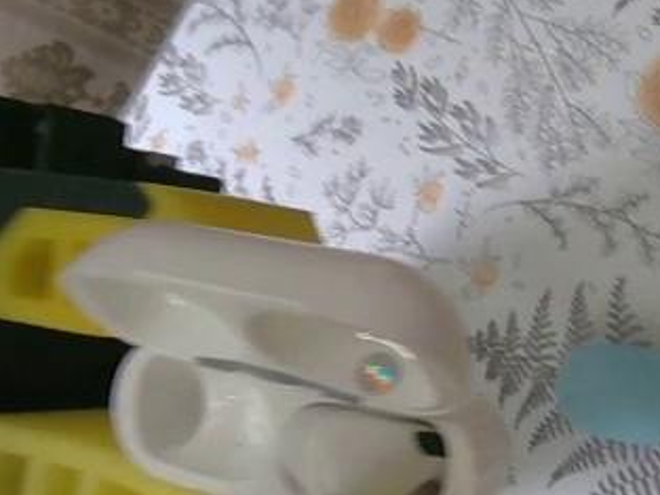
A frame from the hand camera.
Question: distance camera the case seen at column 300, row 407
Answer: approximately 116 mm

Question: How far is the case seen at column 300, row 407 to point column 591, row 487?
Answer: approximately 287 mm

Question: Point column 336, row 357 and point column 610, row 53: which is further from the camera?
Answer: point column 610, row 53

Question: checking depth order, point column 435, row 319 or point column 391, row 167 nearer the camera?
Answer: point column 435, row 319

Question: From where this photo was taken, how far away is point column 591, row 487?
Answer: approximately 361 mm

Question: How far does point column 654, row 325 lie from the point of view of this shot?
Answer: approximately 355 mm

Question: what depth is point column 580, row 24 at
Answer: approximately 406 mm

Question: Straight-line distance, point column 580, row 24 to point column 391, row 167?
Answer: approximately 131 mm

